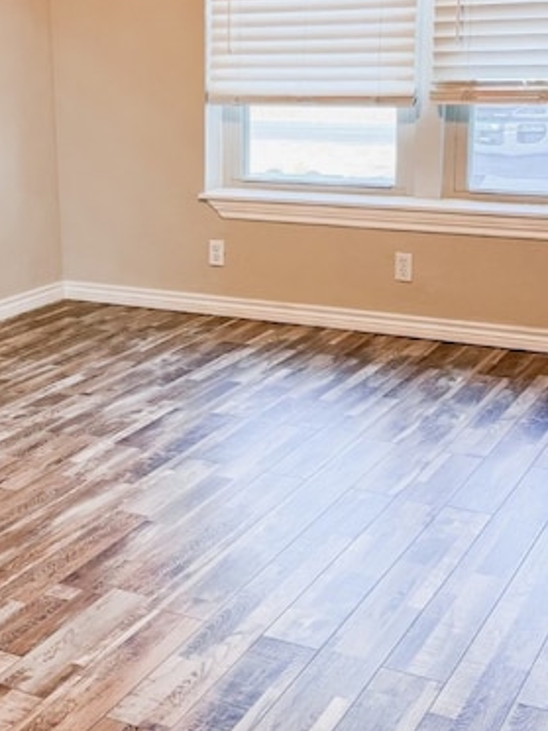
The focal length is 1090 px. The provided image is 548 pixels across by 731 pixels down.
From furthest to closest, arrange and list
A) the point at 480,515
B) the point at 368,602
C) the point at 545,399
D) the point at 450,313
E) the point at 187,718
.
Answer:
1. the point at 450,313
2. the point at 545,399
3. the point at 480,515
4. the point at 368,602
5. the point at 187,718

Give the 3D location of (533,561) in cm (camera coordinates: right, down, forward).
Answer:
(60, 45, 268)

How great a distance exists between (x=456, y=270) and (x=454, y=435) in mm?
1136

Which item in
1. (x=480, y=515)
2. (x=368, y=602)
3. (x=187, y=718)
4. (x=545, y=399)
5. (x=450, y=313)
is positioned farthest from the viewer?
(x=450, y=313)

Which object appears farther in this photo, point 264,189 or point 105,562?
point 264,189

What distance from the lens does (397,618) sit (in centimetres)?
241

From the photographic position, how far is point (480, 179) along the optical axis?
4.37 metres

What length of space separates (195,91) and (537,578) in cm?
283

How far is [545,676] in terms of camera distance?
7.33 feet

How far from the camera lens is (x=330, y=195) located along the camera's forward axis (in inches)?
182

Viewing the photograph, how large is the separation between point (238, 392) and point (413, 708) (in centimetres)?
184

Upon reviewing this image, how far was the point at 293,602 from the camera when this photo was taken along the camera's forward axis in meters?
2.46

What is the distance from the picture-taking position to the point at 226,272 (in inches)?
191

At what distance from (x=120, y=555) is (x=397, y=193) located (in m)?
2.36

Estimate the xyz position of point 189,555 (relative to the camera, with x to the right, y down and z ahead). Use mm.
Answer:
(-205, 445, 2653)

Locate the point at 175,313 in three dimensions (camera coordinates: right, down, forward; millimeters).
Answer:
(-448, -240, 4945)

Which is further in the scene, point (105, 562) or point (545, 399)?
point (545, 399)

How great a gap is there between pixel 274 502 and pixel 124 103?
100.0 inches

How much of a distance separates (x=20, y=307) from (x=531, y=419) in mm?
2407

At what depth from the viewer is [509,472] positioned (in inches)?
125

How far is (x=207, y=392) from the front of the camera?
3830 mm

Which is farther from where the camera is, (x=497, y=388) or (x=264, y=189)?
(x=264, y=189)

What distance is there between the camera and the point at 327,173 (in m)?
4.64
